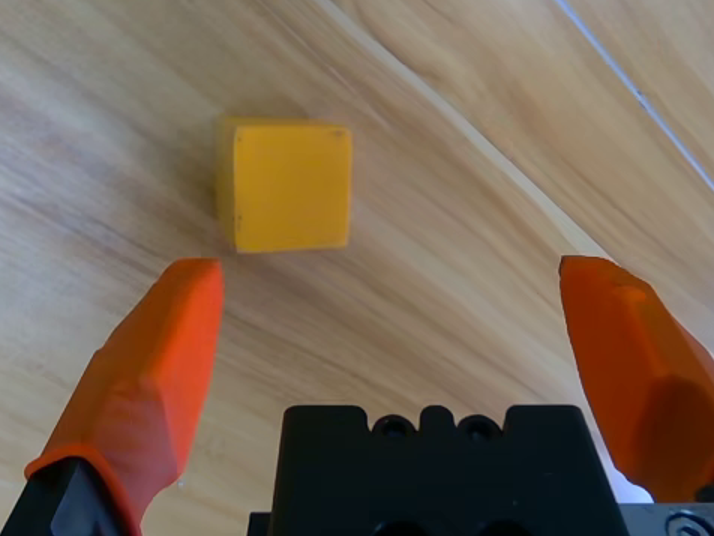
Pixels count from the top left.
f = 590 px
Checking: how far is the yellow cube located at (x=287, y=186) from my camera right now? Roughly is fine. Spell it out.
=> Nineteen centimetres.
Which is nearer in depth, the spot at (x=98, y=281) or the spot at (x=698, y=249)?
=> The spot at (x=98, y=281).
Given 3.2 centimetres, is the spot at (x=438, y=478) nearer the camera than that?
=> No.
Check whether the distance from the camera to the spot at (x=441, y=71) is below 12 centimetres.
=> No.
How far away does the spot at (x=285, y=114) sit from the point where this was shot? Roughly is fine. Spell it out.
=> Twenty-two centimetres.
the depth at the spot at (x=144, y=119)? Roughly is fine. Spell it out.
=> Twenty centimetres.
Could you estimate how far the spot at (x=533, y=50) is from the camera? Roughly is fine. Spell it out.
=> Twenty-four centimetres.
